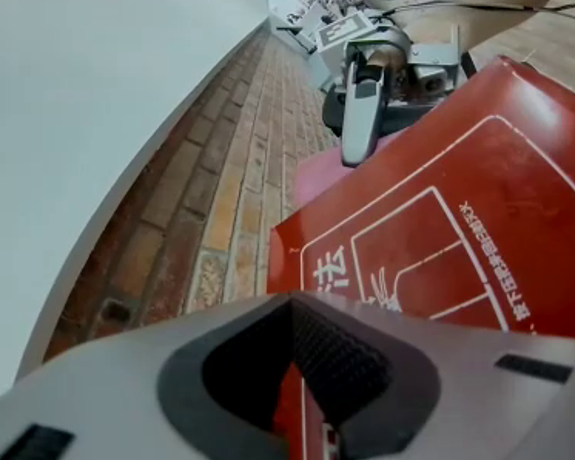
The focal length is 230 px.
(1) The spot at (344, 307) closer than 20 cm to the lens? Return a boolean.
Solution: True
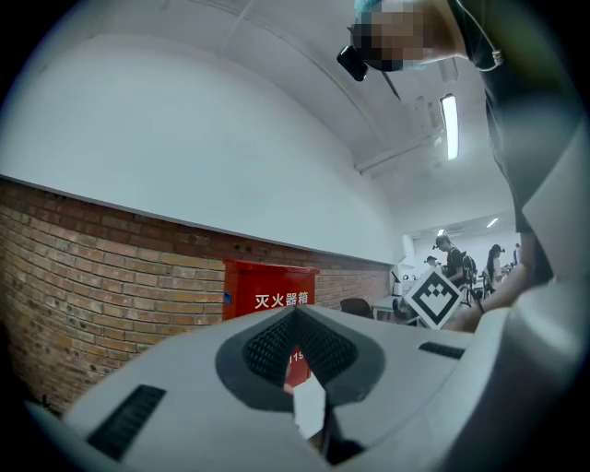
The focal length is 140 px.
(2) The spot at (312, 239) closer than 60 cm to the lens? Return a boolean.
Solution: False
